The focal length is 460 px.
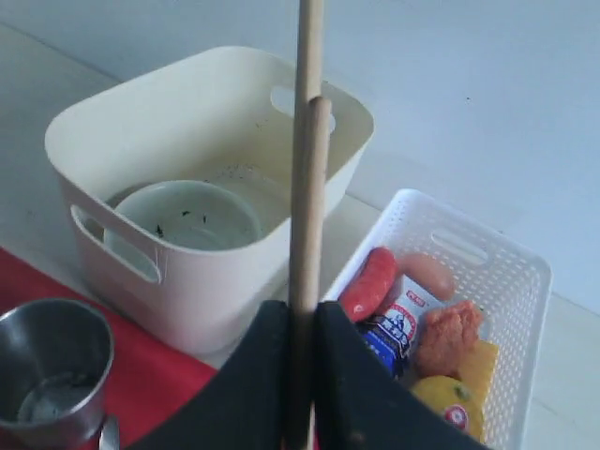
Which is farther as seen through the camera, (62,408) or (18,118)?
(18,118)

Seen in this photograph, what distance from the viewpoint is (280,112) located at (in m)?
0.493

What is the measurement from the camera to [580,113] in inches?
15.64

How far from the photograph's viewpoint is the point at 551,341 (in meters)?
0.463

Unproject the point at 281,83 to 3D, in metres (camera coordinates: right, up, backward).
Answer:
(-0.017, 0.127, -0.478)

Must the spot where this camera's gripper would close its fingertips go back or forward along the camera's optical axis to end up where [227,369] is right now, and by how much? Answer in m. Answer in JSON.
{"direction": "back", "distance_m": 0.036}

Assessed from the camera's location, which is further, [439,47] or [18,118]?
[18,118]

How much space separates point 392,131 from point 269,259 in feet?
0.788

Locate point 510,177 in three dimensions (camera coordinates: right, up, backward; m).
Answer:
(0.209, 0.029, -0.458)

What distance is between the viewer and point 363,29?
1.464 ft

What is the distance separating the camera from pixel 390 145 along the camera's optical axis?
1.643 feet

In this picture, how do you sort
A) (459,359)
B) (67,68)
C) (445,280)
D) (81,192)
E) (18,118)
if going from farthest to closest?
(67,68) > (18,118) > (445,280) > (459,359) > (81,192)

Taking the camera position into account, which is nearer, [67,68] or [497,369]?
[497,369]

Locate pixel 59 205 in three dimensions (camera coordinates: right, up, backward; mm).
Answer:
(-231, 1, -452)

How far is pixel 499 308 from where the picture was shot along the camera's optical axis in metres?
0.445

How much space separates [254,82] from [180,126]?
9.5cm

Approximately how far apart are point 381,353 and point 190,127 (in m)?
0.277

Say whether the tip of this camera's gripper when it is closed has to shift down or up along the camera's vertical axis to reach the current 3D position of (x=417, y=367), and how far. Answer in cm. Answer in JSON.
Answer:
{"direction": "down", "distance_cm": 9.2}

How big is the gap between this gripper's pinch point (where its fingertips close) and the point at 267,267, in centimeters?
20.9

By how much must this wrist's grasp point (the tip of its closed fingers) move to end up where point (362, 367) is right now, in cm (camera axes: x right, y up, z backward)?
(1.0, 0.5, 3.6)

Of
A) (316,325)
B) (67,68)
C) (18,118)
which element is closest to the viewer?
(316,325)

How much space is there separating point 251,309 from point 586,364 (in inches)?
13.38

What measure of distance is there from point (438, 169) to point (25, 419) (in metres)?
0.418

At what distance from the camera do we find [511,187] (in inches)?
18.24

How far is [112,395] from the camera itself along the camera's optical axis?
338 mm

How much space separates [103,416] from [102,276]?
10.1 cm

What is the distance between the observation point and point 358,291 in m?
0.374
